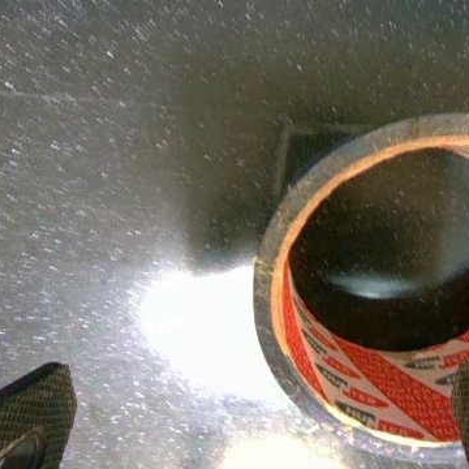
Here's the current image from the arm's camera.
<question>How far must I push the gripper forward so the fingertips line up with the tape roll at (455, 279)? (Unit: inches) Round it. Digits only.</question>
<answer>2</answer>
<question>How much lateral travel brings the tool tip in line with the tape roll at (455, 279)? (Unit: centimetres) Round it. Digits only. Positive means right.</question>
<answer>+7</answer>
